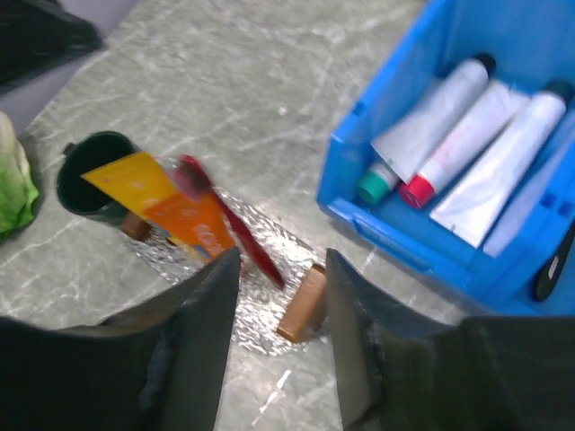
Query: How far does the camera sit from the point at (x=494, y=291)? Tell me briefly.
Result: Approximately 24.7 cm.
Query: Of the two, the point at (x=295, y=365) and the point at (x=244, y=236), which is closest to the camera? Tell me briefly.
Result: The closer one is the point at (x=244, y=236).
Query: How far does the camera sit from the point at (x=412, y=39)? Tell me briefly.
Result: Maybe 27.8 cm.
Query: How far from the camera would you say the point at (x=27, y=277) is? Tell me briefly.
Result: 42.6 cm from the camera.
